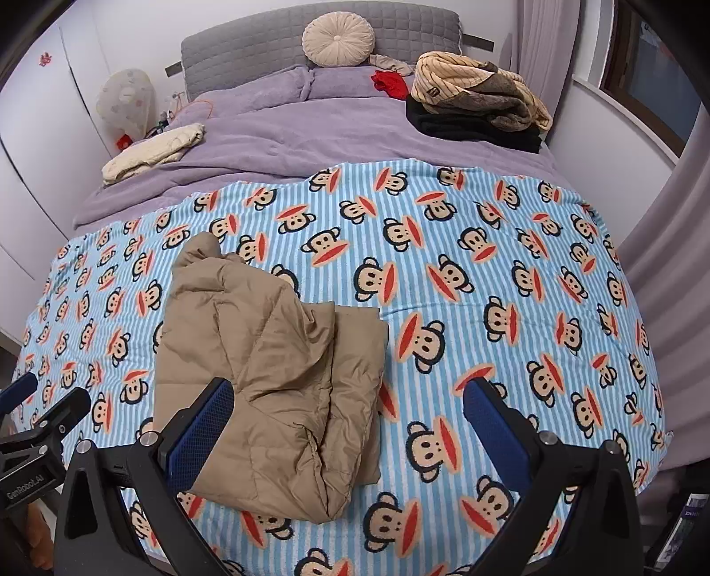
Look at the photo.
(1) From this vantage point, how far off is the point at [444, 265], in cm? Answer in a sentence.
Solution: In this image, the depth of the point at [444, 265] is roughly 44.2 centimeters.
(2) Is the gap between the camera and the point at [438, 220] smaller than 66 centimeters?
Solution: yes
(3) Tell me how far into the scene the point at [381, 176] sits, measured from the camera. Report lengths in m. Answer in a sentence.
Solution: The estimated depth of the point at [381, 176] from the camera is 0.559 meters.
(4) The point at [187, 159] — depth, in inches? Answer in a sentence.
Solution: Along the camera's viewing axis, the point at [187, 159] is 27.3 inches out.
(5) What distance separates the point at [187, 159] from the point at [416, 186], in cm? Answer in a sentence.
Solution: The segment joining the point at [187, 159] and the point at [416, 186] has a length of 72.1 centimeters.
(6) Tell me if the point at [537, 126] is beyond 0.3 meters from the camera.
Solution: yes
